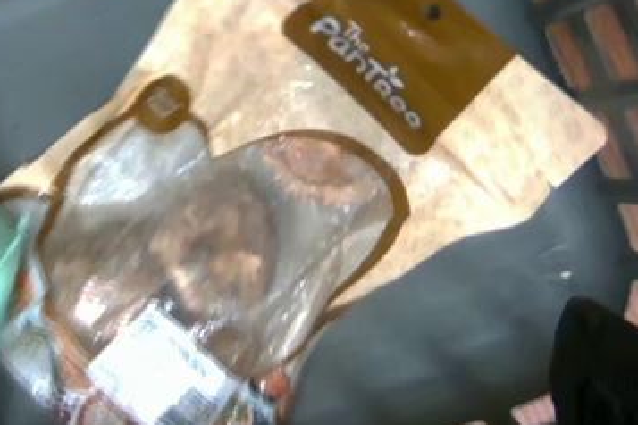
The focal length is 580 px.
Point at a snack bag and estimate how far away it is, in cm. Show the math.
Pixel: (327, 133)
Edges: (50, 406), (455, 2)
Apparent size = √((455 - 50)² + (406 - 2)²) = 572 px
Actual size ≈ 21.6 cm
Depth = focal length · actual size / apparent size = 580 · 21.6 / 572 = 21.9 cm
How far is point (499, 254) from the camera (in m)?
0.235
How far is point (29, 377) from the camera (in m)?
0.222
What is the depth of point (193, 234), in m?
0.210
